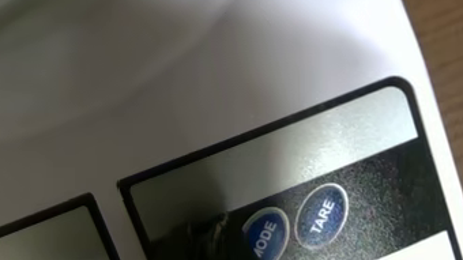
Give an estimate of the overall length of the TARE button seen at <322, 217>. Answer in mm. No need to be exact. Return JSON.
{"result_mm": 16}
